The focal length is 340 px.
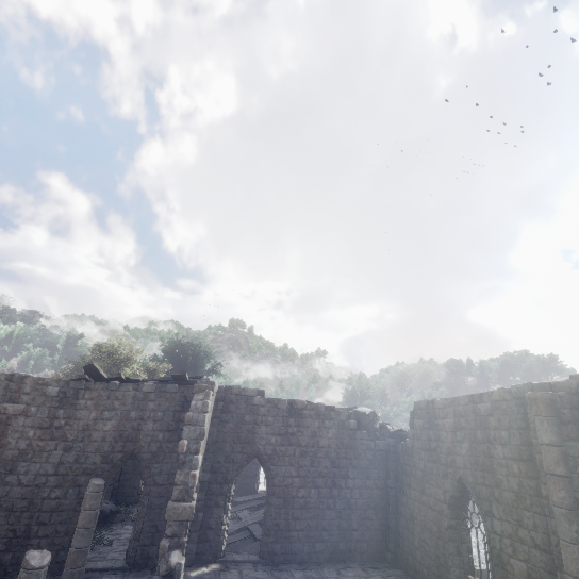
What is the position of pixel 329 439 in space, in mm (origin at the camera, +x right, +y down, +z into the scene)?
(2006, 7350, 16632)

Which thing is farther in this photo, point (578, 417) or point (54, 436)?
point (54, 436)

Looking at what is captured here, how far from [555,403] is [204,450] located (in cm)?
1247

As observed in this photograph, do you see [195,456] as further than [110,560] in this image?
No

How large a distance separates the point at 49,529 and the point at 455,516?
50.0ft

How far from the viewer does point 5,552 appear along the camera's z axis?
13246 mm

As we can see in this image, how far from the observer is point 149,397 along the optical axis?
1597cm

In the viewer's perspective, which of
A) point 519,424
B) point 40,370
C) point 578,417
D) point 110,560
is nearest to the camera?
point 578,417

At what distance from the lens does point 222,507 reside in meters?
14.9

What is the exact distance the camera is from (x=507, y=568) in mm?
9529

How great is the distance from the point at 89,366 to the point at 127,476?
11.2 metres

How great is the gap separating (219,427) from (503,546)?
37.4 feet

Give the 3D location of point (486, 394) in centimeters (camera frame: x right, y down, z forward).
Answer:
(663, 354, 1107)

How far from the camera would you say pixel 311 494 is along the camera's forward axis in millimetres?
15687

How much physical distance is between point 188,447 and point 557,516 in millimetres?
10129

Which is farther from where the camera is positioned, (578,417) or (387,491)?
(387,491)

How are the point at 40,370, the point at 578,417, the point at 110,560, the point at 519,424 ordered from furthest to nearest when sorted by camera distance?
the point at 40,370 > the point at 110,560 > the point at 519,424 > the point at 578,417

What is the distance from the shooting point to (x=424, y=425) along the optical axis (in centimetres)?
1443

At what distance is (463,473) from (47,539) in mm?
15673

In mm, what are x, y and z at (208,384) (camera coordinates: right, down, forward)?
(-3236, 3890, 14021)

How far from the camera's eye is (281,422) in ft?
54.3

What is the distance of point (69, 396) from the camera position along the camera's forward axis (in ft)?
50.6

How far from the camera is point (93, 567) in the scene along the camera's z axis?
13.5 meters
